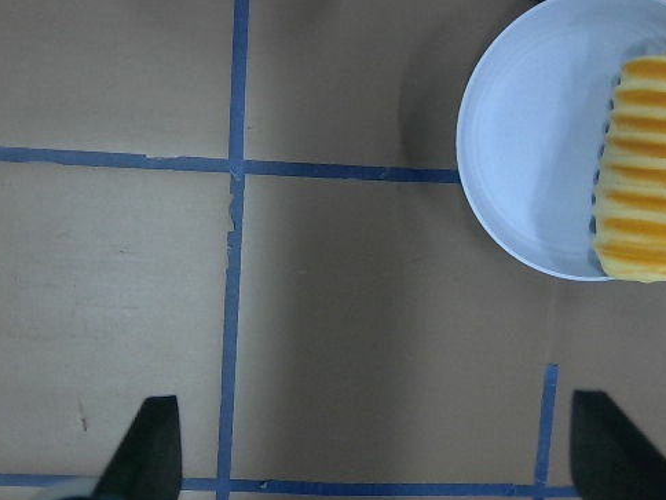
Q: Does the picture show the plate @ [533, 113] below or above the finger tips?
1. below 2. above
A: 2.
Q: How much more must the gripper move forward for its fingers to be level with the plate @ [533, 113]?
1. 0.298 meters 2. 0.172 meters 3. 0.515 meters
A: 1.
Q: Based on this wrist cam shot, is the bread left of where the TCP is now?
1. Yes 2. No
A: 2.
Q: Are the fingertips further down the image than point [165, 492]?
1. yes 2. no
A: 2.
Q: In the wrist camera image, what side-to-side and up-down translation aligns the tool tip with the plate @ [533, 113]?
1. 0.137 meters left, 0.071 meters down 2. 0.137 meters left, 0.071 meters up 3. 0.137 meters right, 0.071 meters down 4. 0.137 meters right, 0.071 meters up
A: 4.
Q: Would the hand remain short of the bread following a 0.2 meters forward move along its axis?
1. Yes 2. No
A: 1.
